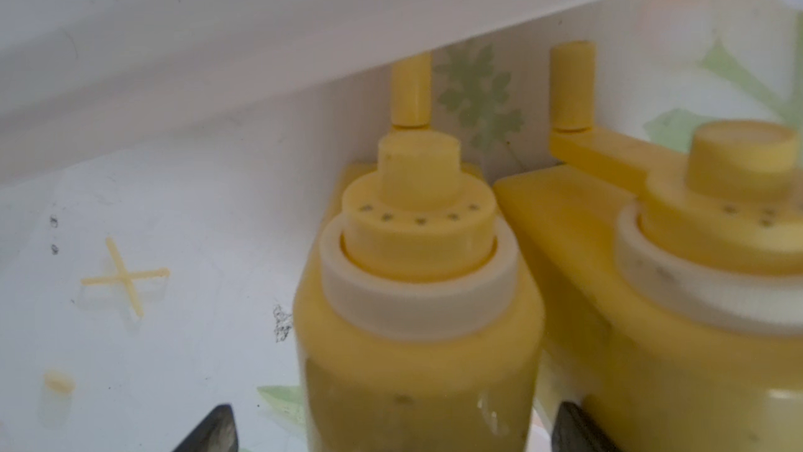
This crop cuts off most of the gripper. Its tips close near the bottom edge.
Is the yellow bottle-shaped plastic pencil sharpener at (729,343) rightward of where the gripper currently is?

yes

